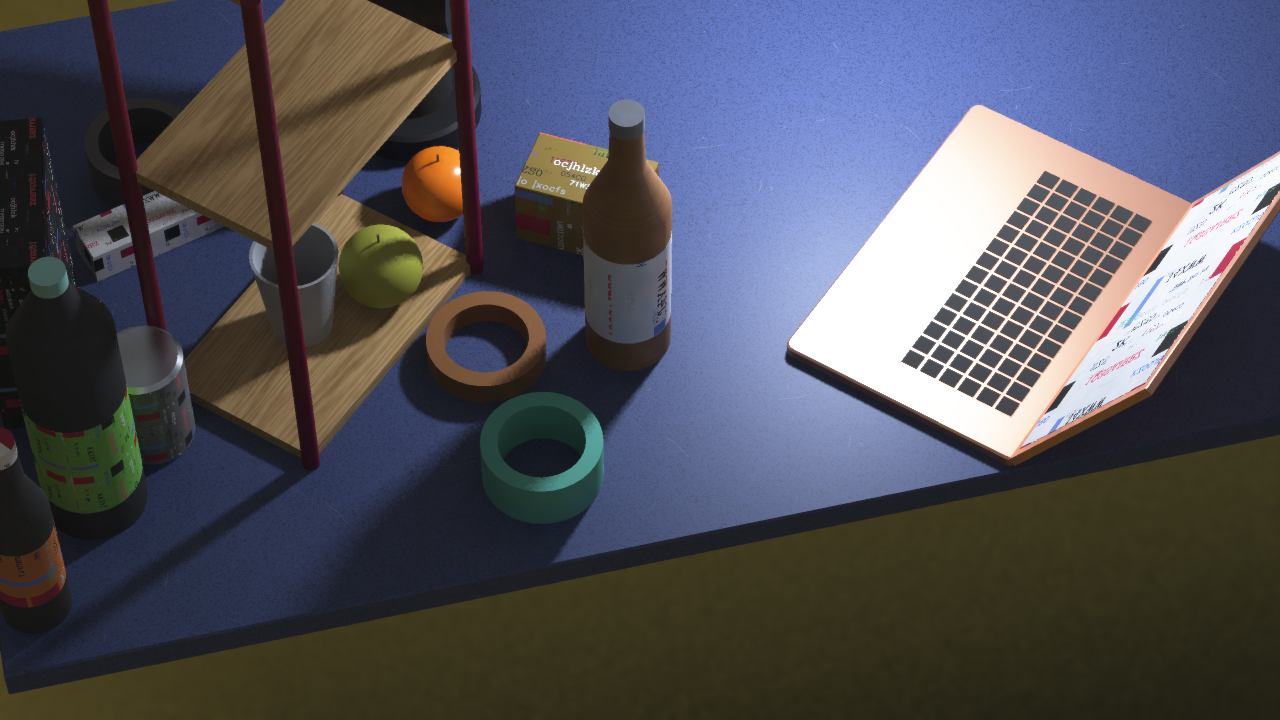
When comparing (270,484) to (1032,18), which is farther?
(1032,18)

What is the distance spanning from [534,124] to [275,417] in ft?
1.356

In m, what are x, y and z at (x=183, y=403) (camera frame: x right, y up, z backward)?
(-0.391, -0.037, -2.960)

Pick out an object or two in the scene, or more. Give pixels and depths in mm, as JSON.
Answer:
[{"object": "can", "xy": [157, 392], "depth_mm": 2918}, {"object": "laptop", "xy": [1029, 288], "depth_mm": 3101}]

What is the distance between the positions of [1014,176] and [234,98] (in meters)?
0.755

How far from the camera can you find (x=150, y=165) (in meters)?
2.815

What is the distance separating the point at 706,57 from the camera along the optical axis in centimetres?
328.8

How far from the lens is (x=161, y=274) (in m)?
3.128

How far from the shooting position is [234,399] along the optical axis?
3.026m

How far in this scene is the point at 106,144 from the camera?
3.192 metres

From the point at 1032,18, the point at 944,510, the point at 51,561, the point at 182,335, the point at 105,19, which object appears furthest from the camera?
the point at 944,510

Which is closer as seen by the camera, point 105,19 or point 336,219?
point 105,19

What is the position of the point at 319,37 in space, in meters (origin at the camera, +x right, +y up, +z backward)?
(-0.269, 0.271, -2.900)

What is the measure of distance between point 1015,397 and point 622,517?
1.194 feet

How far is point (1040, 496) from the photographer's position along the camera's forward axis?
3718 millimetres

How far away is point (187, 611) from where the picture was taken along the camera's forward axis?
9.536 ft

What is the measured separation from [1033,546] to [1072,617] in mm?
96

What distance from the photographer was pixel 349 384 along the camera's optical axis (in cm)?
303.6
